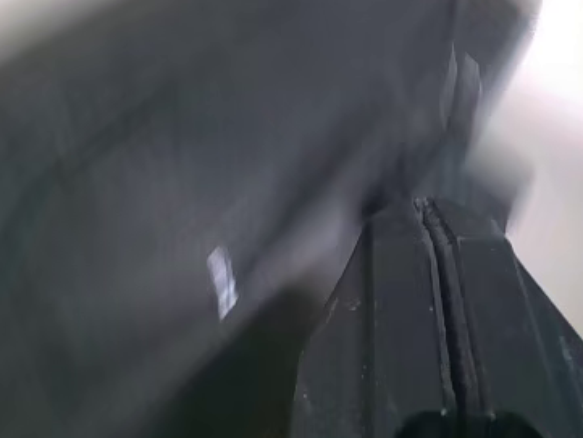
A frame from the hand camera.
Q: Could you tell me how far apart point column 553, row 369 and point column 530, row 288 really are? Answer in m. Round it. Use a full sentence.
A: A string stretched from point column 553, row 369 to point column 530, row 288 would measure 0.01 m.
Q: I'd like the distance from the camera to point column 73, row 52. Answer in m. Round it. Use a full sentence.
A: From the lens, point column 73, row 52 is about 0.13 m away.
Q: how far point column 472, row 244 from point column 36, row 33
Answer in m. Round it. Use a full sentence.
A: The actual distance between point column 472, row 244 and point column 36, row 33 is close to 0.10 m.
Q: Point column 307, row 383 and point column 36, row 33: which is further from the camera? Use a full sentence.
A: Measured from the camera, the farther of point column 307, row 383 and point column 36, row 33 is point column 36, row 33.
Q: Depth estimate for point column 472, row 244, please. Answer in m. Round it. Use a full sentence.
A: The z-distance from the camera to point column 472, row 244 is 0.07 m.
